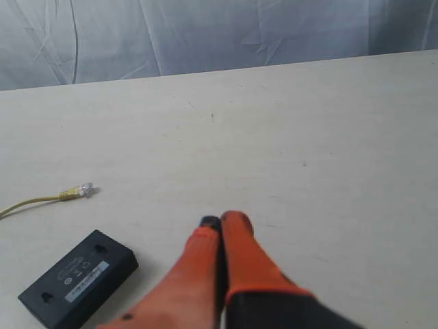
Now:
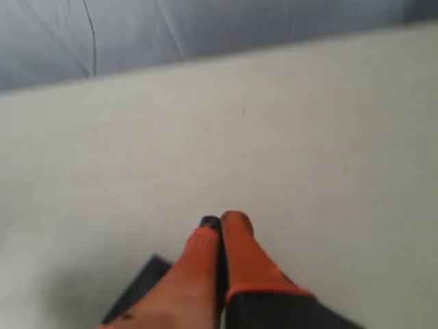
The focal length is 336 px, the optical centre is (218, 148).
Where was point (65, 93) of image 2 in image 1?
[37, 86]
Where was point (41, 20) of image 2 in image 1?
[29, 24]
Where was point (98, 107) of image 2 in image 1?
[67, 98]
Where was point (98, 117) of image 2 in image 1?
[65, 106]
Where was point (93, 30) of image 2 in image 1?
[78, 41]
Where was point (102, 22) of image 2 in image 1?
[88, 34]
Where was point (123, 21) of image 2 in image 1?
[109, 36]
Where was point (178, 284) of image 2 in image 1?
on the gripper
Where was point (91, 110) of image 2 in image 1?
[60, 100]
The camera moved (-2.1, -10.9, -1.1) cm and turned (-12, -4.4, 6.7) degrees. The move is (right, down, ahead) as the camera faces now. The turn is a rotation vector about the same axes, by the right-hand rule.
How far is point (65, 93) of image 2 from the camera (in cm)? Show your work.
In image 1: (37, 86)
Lens distortion: small
Without the rotation = (37, 86) rotated by (12, 4.4, -6.7) degrees = (50, 34)
Parallax in y = 34 - 93 = -59 px
Pixels from centre = 34 - 148 = -114 px
Depth = (focal length * move down - pixels from centre * move ahead) / parallax = (336 * (-10.9) - (-114) * (-1.1)) / (-59) = (-3662.4 - 125.4) / (-59) = -3787.8 / (-59) = 64.2 cm
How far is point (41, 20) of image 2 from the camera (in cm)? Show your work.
In image 1: (29, 24)
Lens distortion: small
Without the rotation = (29, 24) rotated by (12, 4.4, -6.7) degrees = (27, -32)
Parallax in y = -32 - 20 = -52 px
Pixels from centre = -32 - 148 = -180 px
Depth = (focal length * move down - pixels from centre * move ahead) / parallax = (336 * (-10.9) - (-180) * (-1.1)) / (-52) = (-3662.4 - 198) / (-52) = -3860.4 / (-52) = 74.2 cm
